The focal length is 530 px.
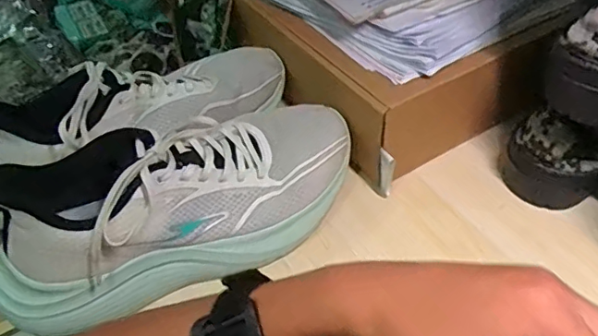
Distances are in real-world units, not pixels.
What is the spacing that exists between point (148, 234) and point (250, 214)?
0.249 ft

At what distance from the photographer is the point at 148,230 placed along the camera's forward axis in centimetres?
35.3

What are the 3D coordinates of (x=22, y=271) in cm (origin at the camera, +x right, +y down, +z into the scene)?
(-17.8, 6.7, 34.7)

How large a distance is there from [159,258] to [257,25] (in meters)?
0.271

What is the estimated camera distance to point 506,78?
1.574ft

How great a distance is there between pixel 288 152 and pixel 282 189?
3.2cm

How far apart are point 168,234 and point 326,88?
20.2 centimetres

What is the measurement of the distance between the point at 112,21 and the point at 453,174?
1110 mm

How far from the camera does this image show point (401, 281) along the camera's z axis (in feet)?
0.839

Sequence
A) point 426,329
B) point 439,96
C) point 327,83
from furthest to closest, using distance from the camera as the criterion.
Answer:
point 327,83 → point 439,96 → point 426,329

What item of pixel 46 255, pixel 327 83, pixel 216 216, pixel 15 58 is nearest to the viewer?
pixel 46 255

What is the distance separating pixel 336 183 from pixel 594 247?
20.0 cm

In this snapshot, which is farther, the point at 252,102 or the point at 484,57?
the point at 252,102

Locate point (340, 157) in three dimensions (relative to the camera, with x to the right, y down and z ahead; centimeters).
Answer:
(3.4, -0.9, 42.8)

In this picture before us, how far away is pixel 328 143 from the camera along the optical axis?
0.422m

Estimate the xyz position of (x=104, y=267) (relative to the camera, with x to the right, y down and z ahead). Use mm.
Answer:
(-128, 65, 356)

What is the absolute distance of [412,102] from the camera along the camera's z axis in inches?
16.48

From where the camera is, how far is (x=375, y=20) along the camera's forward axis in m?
0.444

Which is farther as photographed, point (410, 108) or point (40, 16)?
point (40, 16)

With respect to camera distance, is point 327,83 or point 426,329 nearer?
point 426,329

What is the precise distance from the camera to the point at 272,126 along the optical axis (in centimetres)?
43.8

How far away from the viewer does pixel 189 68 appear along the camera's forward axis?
1.717ft

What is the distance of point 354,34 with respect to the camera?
464 mm
